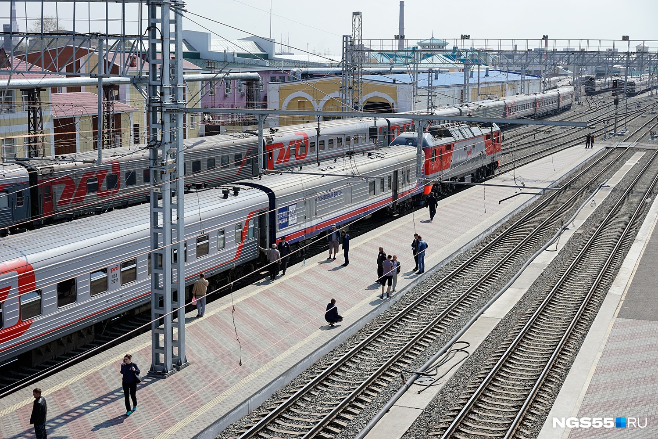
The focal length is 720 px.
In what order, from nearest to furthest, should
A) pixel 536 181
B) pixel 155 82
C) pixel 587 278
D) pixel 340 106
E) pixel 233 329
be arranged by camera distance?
pixel 155 82 < pixel 233 329 < pixel 587 278 < pixel 536 181 < pixel 340 106

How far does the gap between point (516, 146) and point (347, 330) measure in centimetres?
4660

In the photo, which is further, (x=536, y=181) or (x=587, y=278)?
(x=536, y=181)

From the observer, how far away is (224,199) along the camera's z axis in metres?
23.5

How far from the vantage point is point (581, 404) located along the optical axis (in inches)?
625

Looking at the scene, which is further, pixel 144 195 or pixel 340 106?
pixel 340 106

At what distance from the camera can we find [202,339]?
63.8 ft

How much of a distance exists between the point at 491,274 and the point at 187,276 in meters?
11.4

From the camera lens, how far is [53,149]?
3944cm

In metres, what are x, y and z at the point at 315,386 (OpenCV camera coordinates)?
(-0.31, 3.93, 16.91)

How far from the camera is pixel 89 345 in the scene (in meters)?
19.0

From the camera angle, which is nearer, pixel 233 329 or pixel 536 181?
pixel 233 329

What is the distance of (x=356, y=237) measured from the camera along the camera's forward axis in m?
31.5

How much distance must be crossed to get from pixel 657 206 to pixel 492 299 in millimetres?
21473

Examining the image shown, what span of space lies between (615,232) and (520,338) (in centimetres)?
1567

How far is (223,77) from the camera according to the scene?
28375mm

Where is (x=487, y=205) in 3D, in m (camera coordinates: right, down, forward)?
(8.59, -0.77, 39.03)

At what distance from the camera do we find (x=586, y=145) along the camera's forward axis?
63844 millimetres

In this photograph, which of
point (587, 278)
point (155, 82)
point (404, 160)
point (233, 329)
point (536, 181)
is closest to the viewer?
point (155, 82)

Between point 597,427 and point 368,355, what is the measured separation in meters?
6.17

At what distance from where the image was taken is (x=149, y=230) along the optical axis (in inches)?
775

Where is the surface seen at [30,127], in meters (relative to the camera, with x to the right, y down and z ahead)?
(-14.92, -4.60, 35.94)

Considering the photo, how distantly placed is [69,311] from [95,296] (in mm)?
914
